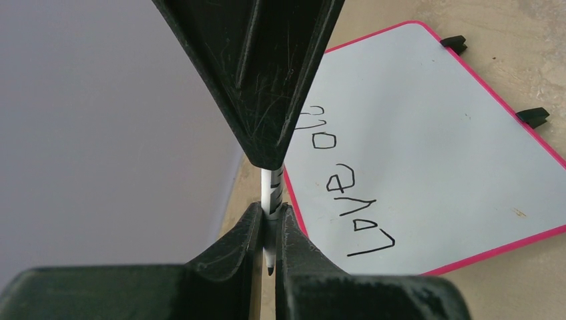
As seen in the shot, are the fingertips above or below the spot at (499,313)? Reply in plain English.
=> The fingertips appear above the spot at (499,313) in the shot.
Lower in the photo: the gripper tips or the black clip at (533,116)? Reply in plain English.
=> In the photo, the gripper tips appear lower than the black clip at (533,116).
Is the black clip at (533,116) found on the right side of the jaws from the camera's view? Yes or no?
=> Yes
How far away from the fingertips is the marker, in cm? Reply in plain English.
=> The gap between the jaw tips and the marker is about 3.2 cm.
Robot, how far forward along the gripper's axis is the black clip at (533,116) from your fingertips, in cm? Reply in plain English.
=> The fingertips would come level with the black clip at (533,116) after a forward move of 16.6 cm.
